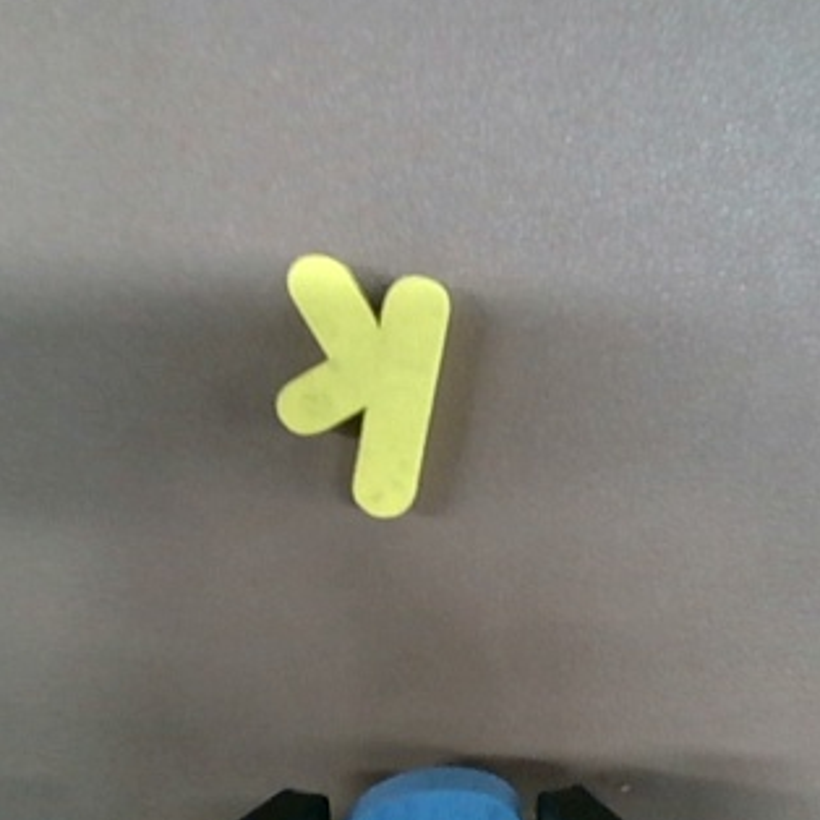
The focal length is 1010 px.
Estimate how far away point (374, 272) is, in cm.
14.1
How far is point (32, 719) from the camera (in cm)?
15.1
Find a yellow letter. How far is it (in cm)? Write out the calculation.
Pixel: (377, 374)
Endpoints: (299, 377), (432, 401)
Apparent size = sqrt((432 - 299)^2 + (401 - 377)^2) = 135 px
True size ≈ 1.8 cm
Distance = focal length * true size / apparent size = 1010 * 1.8 / 135 = 13.5 cm
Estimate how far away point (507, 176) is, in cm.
13.9
